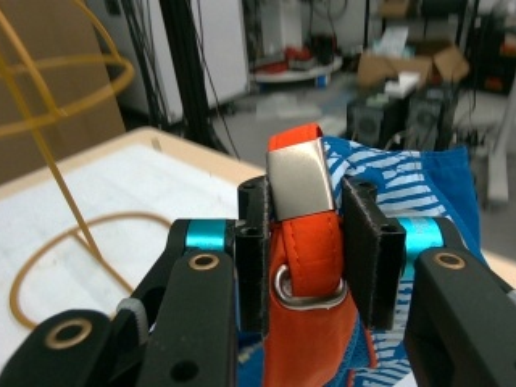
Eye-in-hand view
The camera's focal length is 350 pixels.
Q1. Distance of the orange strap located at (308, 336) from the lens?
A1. Around 9.6 cm.

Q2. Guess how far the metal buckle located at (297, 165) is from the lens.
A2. Around 10.6 cm.

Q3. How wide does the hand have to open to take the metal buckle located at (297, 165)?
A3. Around 1.7 cm.

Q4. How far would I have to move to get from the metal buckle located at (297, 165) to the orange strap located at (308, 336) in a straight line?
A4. Around 4.9 cm.

